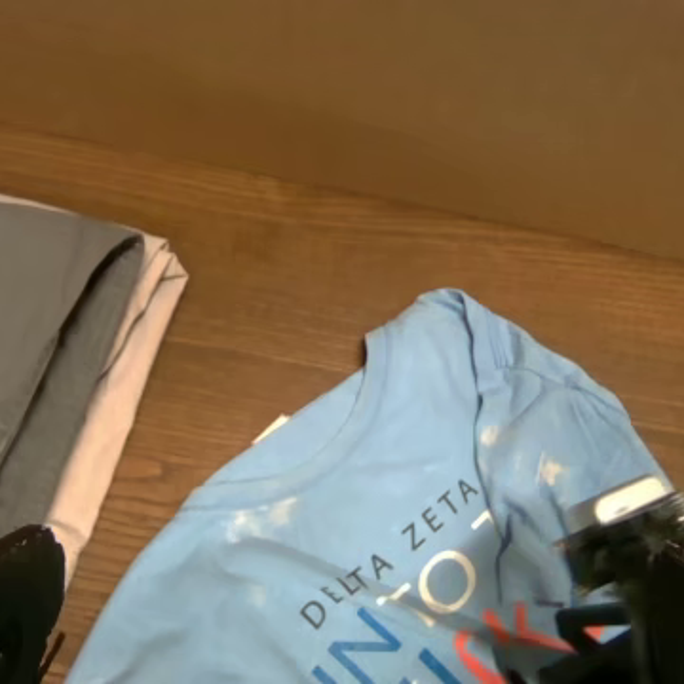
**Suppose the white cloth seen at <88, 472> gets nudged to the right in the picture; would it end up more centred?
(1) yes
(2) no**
1

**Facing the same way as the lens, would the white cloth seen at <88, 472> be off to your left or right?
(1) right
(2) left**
2

